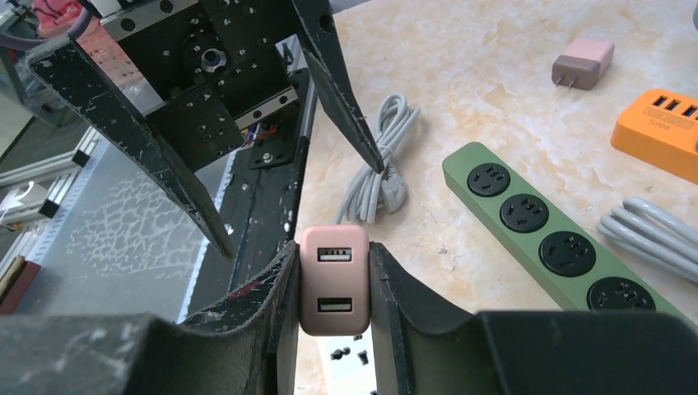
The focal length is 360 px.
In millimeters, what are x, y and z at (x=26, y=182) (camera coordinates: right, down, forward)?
(-688, -38, 751)

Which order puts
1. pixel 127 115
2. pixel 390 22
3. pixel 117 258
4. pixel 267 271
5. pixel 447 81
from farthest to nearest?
pixel 390 22 > pixel 117 258 > pixel 447 81 > pixel 127 115 > pixel 267 271

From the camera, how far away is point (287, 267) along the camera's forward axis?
0.367 feet

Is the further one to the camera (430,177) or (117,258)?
(117,258)

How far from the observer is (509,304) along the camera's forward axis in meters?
0.284

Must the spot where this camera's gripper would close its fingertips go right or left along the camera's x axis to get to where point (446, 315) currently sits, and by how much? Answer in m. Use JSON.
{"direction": "right", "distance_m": 0.024}

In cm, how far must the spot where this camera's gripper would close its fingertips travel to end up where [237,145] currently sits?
12.3

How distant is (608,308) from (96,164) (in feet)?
2.705

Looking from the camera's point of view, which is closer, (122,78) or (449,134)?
(449,134)

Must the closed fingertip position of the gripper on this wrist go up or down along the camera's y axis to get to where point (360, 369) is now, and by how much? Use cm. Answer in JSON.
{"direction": "down", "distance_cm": 11.0}

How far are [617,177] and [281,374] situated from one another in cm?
33.8

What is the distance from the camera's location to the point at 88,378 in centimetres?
3.0

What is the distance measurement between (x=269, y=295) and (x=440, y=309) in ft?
0.134

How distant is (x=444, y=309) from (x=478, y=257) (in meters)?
0.255

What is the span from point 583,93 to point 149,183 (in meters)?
0.615

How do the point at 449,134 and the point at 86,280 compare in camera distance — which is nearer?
the point at 449,134

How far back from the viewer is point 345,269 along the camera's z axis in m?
0.128

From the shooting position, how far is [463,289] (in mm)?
305

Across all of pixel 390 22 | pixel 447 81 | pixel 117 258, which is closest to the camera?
pixel 447 81

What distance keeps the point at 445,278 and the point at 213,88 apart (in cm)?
23.9

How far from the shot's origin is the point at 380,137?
39.7cm

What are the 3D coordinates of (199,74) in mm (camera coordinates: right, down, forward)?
(-86, -72, 203)

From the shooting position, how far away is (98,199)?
618 millimetres

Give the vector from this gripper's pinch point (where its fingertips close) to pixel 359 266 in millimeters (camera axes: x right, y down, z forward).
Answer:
(8, 3, -21)

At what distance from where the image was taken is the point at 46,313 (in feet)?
1.638

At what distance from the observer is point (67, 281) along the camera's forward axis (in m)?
0.522

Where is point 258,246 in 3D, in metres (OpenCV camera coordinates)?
(-0.107, 0.055, 0.419)
